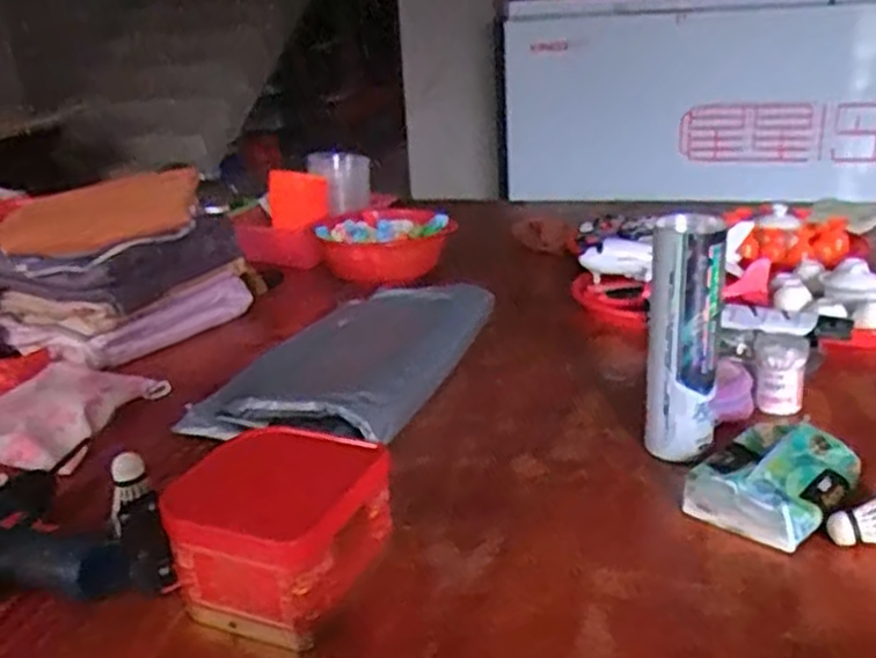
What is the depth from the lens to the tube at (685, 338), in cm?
80.5
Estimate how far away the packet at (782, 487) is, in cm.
74.2
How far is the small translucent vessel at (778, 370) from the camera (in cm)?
90.2
